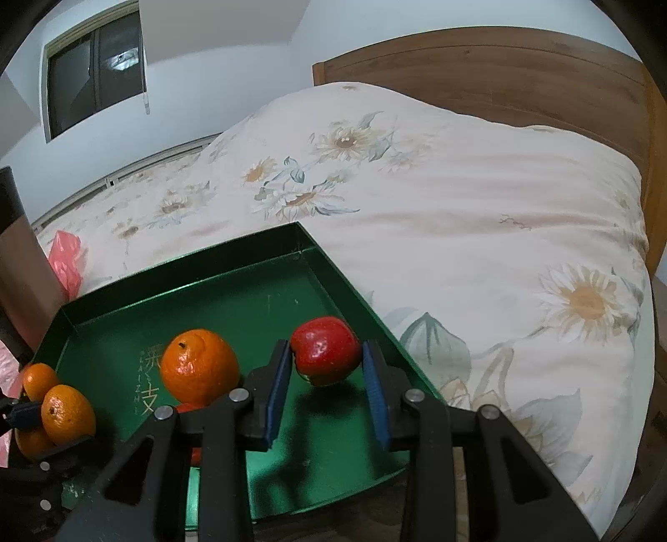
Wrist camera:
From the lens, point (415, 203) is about 11.1 in away.
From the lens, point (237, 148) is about 23.9 in away.
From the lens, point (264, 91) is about 59.8 in away.
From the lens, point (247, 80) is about 55.5 in away.
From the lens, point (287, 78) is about 59.7 in away.
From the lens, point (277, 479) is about 3.5 in away.
